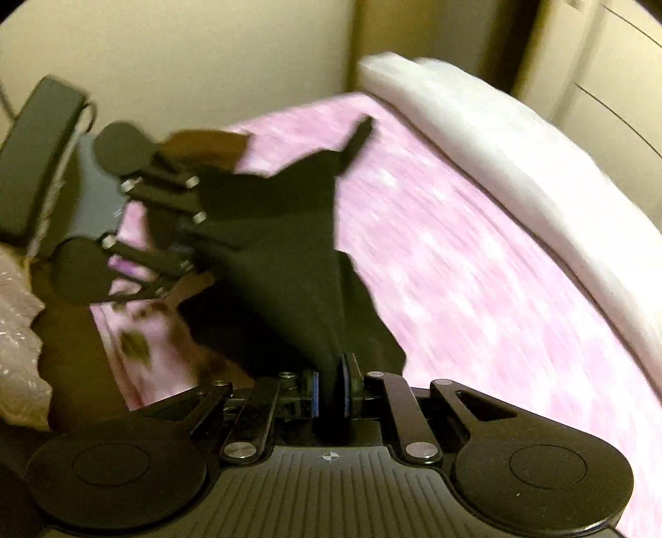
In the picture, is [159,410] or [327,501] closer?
[327,501]

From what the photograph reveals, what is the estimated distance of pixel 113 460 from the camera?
0.144 feet

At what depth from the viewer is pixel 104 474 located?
0.039 meters

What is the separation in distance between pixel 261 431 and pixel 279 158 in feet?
1.748

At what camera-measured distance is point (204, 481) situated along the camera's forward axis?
4.5cm

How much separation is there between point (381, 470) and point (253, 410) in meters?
0.038

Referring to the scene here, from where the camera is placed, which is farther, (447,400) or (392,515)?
(447,400)

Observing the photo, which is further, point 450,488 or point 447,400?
point 447,400

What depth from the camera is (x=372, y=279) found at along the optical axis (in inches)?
16.28

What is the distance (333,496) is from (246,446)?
0.076 ft

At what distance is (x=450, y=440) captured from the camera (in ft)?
0.214

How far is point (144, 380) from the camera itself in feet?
0.985

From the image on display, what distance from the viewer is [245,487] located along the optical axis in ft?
0.149

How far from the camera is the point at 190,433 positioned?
6.0 cm

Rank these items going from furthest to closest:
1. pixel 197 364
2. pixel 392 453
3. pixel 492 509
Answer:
1. pixel 197 364
2. pixel 392 453
3. pixel 492 509

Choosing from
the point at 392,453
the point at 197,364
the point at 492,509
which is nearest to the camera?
the point at 492,509

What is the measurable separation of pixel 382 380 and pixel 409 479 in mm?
48

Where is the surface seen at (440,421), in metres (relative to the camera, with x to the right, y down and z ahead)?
(0.033, 0.038, 0.075)

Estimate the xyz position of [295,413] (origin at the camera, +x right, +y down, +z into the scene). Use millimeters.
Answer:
(-9, 40, 91)

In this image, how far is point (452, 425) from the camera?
0.220 feet

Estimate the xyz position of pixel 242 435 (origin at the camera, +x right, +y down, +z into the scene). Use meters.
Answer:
(-0.019, 0.034, 0.062)

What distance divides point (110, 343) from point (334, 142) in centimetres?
52.8
